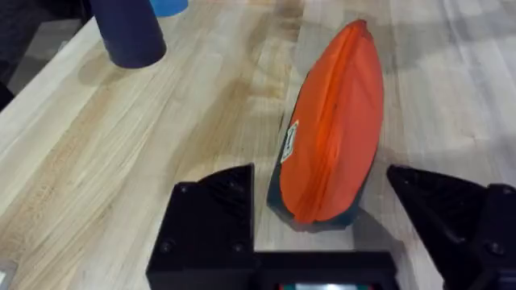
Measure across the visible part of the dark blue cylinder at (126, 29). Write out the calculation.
Real span ≈ 6.8 cm
Endpoints: (103, 38), (156, 19)
Span in the image = √((156 − 103)² + (38 − 19)²) = 56 px
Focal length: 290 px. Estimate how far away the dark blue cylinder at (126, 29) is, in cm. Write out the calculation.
Distance from the camera = focal length × real span / span in the image = 290 × 6.8 / 56 = 35.2 cm
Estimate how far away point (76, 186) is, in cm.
28.2
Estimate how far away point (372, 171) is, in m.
0.296
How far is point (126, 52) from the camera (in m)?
0.365
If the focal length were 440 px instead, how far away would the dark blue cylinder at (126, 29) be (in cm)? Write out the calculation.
Distance from the camera = focal length × real span / span in the image = 440 × 6.8 / 56 = 53.4 cm
